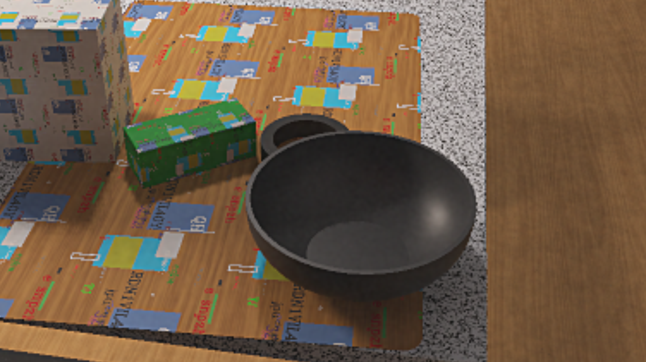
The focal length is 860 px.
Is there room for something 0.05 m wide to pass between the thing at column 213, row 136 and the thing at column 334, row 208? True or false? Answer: true
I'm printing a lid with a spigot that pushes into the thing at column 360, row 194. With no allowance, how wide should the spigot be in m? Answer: 0.21 m
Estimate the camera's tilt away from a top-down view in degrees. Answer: 53 degrees
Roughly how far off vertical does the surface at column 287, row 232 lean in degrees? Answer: 55 degrees
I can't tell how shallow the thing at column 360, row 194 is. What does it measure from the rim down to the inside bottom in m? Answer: 0.07 m
